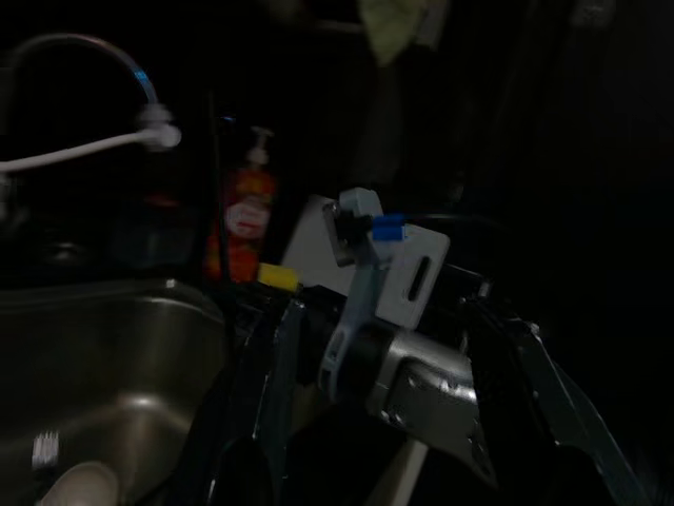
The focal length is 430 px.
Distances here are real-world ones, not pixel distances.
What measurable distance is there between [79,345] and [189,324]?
0.486 ft

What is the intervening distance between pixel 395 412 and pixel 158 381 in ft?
1.67

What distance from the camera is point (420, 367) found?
254 millimetres

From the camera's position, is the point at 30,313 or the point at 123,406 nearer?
the point at 30,313

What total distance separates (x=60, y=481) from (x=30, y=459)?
0.07m

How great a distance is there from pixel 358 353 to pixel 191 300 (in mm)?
474

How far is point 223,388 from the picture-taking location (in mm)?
73

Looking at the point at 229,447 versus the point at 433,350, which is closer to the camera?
the point at 229,447

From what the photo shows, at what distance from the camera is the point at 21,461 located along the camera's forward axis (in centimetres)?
50.2

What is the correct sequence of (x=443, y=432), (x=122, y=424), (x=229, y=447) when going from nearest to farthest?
1. (x=229, y=447)
2. (x=443, y=432)
3. (x=122, y=424)

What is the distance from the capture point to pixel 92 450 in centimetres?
55.1

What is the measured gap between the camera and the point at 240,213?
71.8 centimetres

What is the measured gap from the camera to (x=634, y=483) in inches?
2.39

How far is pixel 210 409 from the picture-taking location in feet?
0.23

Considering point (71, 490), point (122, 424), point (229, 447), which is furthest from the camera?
point (122, 424)

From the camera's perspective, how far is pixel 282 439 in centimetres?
7.7

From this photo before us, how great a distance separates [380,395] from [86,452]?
48.7 cm

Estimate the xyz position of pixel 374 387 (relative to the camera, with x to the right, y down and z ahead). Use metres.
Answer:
(0.021, 0.085, 0.260)

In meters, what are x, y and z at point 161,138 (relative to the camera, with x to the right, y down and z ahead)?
(-0.222, -0.137, 0.531)

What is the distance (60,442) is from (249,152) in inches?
19.59

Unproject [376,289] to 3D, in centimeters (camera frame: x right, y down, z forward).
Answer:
(2.5, 2.7, 28.3)

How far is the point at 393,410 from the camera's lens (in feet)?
0.85
